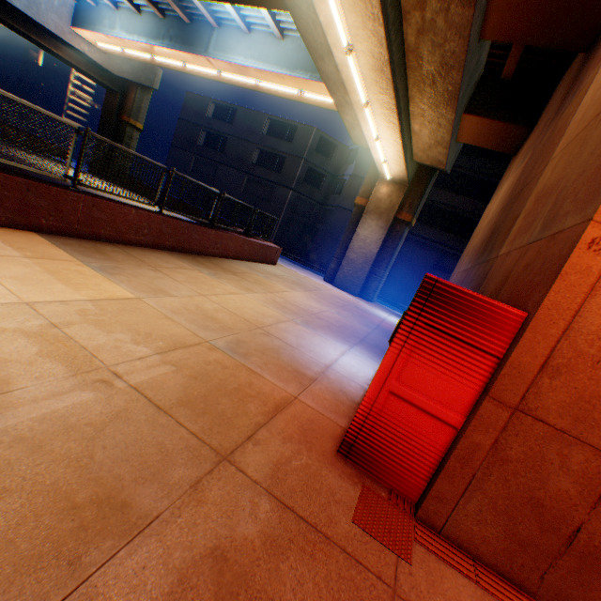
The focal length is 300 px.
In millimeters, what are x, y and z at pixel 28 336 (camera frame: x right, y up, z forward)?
(-2654, -353, 2934)

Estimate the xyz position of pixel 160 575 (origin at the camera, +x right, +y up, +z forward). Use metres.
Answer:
(-0.74, -1.45, 1.59)

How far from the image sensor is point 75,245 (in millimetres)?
6012

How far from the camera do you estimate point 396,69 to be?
733 cm

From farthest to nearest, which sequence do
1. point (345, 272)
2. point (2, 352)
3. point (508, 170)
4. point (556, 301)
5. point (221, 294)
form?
point (345, 272) → point (508, 170) → point (221, 294) → point (2, 352) → point (556, 301)

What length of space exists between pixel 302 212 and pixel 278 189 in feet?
10.9

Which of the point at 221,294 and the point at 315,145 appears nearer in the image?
the point at 221,294

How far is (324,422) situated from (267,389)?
80 cm

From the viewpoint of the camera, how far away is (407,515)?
2.68 meters

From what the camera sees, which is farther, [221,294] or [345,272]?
[345,272]

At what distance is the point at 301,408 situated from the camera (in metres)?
3.67

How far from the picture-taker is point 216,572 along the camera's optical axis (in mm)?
1702

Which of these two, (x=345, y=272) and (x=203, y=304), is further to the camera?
(x=345, y=272)

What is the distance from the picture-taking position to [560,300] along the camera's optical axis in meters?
2.24

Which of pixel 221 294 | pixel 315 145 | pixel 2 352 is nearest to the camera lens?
pixel 2 352

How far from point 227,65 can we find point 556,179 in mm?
15220

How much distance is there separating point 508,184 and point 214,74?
15.0m

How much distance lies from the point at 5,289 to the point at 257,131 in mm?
31963

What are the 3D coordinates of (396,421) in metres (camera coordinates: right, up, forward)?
(0.92, -1.16, 2.88)

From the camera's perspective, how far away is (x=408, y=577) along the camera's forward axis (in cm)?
213

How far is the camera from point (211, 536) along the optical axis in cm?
187

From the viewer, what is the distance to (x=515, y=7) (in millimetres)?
6031

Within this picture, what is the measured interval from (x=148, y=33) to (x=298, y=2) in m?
12.8
